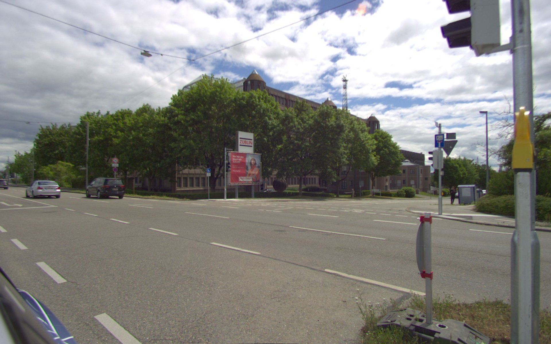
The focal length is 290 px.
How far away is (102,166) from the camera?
135ft

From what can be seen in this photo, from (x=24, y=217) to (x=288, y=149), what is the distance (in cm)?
2331

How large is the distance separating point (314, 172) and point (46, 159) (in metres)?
65.8

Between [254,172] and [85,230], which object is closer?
[85,230]

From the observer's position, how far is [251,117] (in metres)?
32.7

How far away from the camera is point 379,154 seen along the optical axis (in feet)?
150

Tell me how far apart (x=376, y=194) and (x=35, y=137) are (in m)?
75.4

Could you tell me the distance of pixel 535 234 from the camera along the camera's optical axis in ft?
26.1

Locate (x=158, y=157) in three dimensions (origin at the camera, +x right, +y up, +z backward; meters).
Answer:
(-14.45, 1.66, -36.70)

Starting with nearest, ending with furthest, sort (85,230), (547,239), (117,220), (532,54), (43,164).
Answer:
(532,54)
(547,239)
(85,230)
(117,220)
(43,164)

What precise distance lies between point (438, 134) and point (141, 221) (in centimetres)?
1371

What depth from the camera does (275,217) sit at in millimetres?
11547

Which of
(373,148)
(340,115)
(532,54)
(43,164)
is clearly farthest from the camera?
(43,164)

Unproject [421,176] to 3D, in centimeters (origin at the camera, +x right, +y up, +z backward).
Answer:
(3943, -140, -7506)

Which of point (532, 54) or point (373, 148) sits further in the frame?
point (373, 148)

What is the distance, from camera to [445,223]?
10695 millimetres

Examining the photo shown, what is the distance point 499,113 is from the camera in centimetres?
1676

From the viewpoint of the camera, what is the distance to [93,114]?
157 feet

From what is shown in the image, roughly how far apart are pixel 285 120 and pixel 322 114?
4.19m

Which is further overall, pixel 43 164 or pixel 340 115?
pixel 43 164

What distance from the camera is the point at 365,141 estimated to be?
37.2m

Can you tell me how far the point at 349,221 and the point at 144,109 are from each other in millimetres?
34530

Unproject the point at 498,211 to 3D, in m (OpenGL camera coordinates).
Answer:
(11.35, -1.94, -14.27)
